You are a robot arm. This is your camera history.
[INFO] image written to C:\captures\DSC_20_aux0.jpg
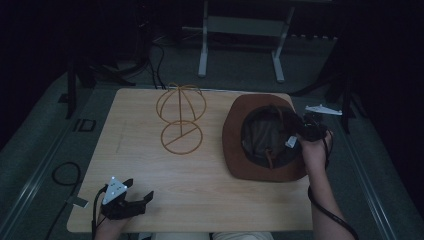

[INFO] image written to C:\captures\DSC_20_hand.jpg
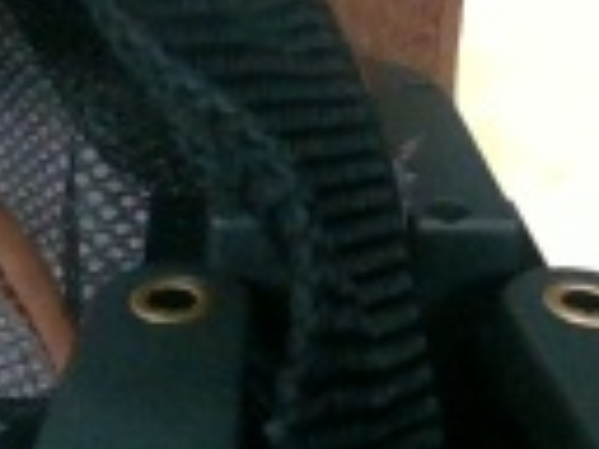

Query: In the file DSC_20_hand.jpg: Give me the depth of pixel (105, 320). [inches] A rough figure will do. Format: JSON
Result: {"value_in": 3}
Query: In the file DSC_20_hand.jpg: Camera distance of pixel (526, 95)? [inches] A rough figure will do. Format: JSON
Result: {"value_in": 12}
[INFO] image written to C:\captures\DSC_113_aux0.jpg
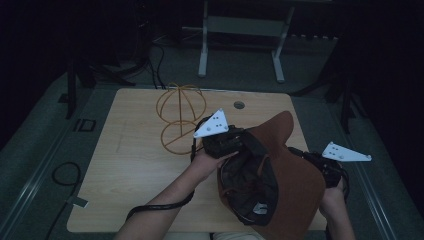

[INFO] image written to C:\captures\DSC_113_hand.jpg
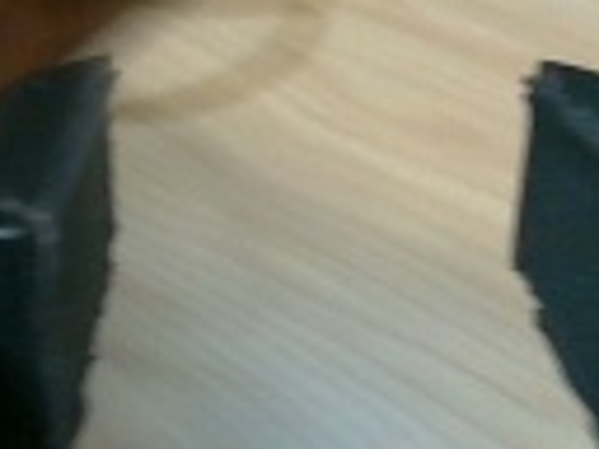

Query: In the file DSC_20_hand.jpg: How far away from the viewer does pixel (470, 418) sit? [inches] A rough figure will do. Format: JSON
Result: {"value_in": 3}
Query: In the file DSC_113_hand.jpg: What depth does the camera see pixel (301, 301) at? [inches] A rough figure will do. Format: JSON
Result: {"value_in": 14}
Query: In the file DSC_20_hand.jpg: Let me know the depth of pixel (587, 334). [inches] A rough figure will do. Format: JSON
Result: {"value_in": 3}
